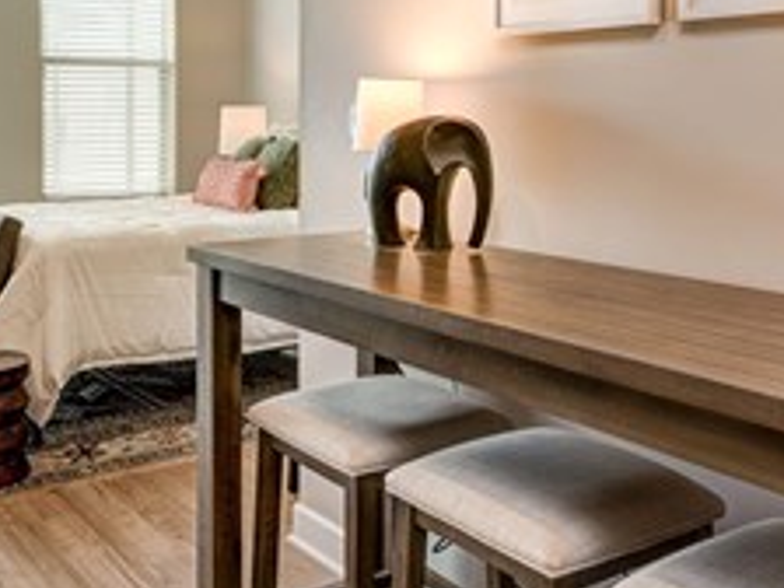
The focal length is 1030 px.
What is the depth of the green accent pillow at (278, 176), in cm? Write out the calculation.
Edges: (278, 134), (278, 210)
Physical size ≈ 35.6 cm
Apparent size = 210 - 134 = 76 px
Distance = focal length · physical size / apparent size = 1030 · 35.6 / 76 = 482.5 cm
